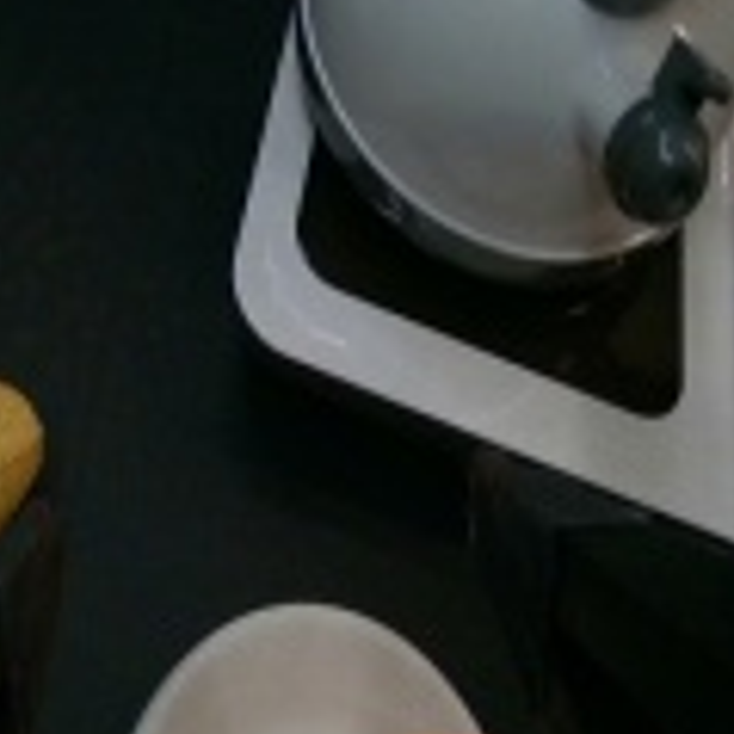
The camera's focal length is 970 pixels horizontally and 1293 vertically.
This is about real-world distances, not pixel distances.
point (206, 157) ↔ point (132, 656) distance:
12.5 cm
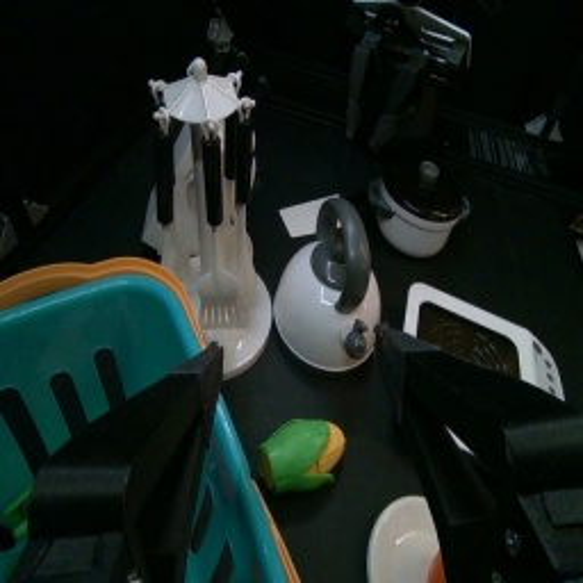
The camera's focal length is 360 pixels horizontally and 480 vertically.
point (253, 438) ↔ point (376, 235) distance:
29.0 cm
